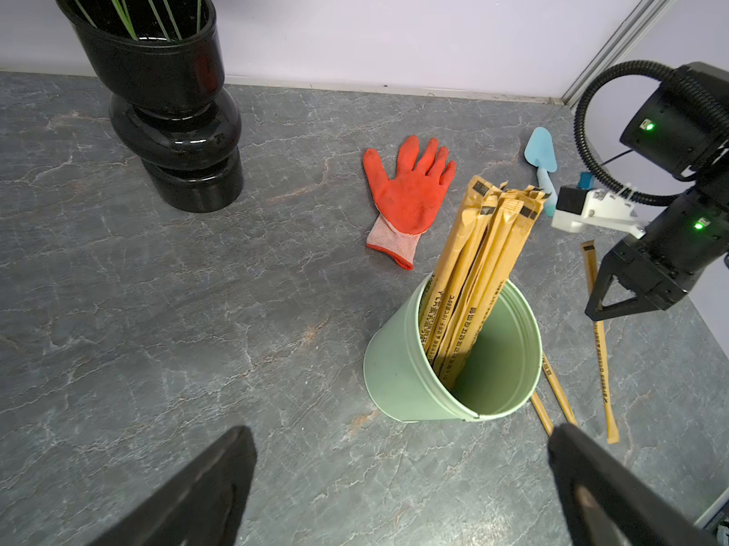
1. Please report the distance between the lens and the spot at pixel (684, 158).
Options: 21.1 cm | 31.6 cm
21.1 cm
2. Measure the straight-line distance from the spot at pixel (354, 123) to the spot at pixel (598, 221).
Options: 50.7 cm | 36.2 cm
36.2 cm
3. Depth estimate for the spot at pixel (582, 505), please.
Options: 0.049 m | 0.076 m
0.076 m
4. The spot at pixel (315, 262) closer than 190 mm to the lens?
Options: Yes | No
No
